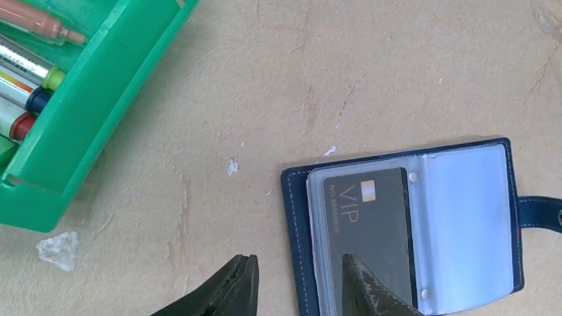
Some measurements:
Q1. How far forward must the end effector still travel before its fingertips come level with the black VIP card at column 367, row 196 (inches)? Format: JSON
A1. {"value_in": 2.9}

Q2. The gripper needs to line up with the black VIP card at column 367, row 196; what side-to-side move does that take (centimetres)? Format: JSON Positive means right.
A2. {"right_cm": 3.2}

